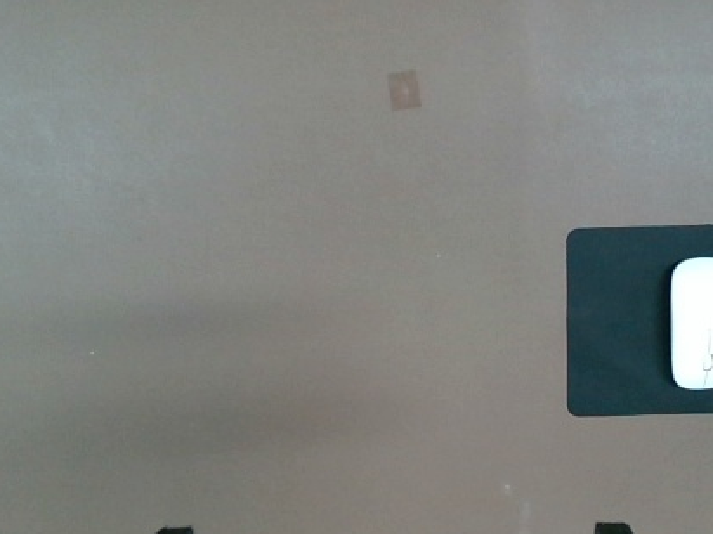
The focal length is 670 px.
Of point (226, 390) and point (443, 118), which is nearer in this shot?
point (443, 118)

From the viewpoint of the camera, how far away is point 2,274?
1.969ft

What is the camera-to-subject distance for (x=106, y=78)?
22.35 inches

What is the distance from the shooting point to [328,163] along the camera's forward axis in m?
0.554

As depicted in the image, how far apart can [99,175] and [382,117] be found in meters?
0.236

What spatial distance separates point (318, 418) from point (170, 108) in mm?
283

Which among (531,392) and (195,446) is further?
(195,446)

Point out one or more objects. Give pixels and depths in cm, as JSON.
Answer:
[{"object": "mouse", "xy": [705, 321], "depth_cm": 52.5}]

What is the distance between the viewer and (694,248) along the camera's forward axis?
1.723 ft

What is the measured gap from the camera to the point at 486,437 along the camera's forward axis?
566 mm

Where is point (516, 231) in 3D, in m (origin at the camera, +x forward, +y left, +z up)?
(0.542, -0.131, 0.029)

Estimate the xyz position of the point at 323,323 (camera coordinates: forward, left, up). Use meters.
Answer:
(0.571, 0.026, -0.047)

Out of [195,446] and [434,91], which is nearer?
[434,91]

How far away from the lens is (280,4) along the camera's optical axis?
21.33 inches

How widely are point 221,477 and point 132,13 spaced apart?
1.283 feet

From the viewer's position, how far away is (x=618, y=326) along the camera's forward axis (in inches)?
21.31

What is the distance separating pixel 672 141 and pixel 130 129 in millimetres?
437

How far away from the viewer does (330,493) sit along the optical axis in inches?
23.23
